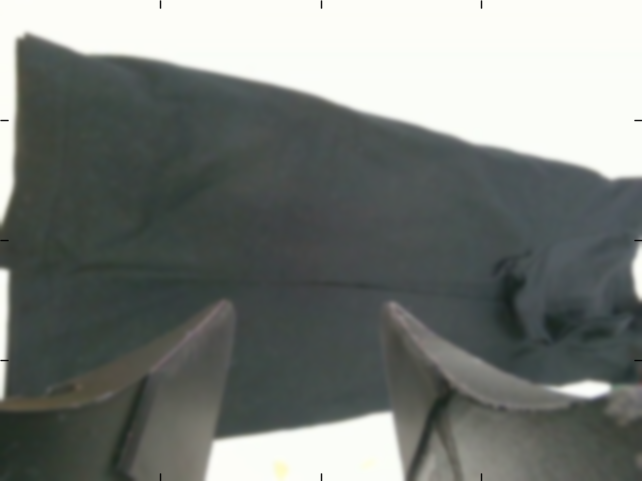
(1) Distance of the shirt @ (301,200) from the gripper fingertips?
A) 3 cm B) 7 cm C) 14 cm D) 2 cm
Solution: C)
